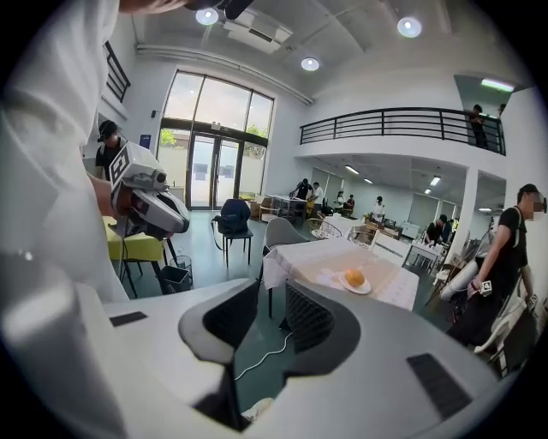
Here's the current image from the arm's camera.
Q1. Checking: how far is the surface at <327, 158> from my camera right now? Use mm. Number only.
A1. 4885

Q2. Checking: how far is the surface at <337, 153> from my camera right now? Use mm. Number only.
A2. 3434

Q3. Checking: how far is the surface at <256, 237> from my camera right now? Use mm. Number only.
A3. 2771

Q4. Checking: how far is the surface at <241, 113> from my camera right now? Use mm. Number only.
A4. 3553

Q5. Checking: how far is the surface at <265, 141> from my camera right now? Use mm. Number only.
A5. 4272

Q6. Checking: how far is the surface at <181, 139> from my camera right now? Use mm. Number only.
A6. 2919

